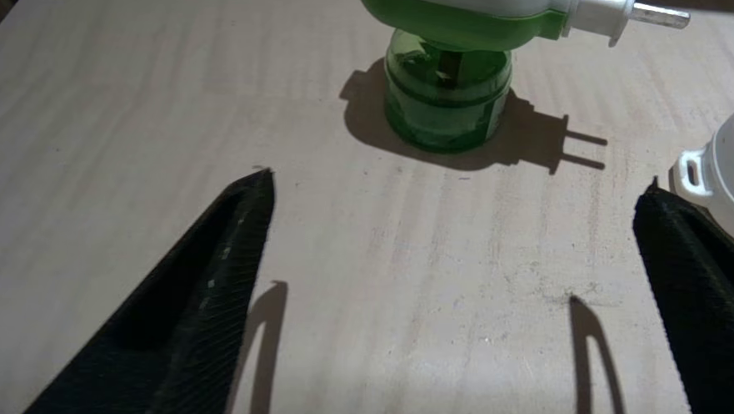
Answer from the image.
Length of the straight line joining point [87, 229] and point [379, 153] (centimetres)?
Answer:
It comes to 9.8 cm.
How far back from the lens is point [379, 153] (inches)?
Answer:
It's 7.7 in away.
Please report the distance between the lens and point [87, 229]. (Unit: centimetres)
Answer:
Around 18.0 cm.
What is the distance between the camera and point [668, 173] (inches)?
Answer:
The depth is 7.4 in.
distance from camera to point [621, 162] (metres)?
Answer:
I'd say 0.190 m.
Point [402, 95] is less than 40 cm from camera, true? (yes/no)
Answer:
Yes.
